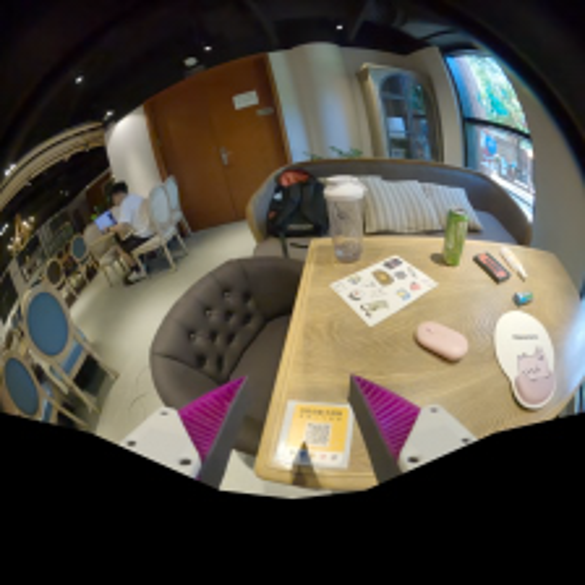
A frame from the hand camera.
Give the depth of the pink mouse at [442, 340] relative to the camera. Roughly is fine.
0.32 m
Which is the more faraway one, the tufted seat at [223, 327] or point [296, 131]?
Point [296, 131]
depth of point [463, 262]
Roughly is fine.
0.49 m
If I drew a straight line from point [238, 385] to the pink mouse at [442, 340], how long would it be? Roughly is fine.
0.35 m
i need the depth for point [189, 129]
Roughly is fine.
2.30 m
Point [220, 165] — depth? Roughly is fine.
2.68 m
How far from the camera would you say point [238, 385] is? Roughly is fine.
0.13 m
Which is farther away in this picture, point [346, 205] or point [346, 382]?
Point [346, 205]
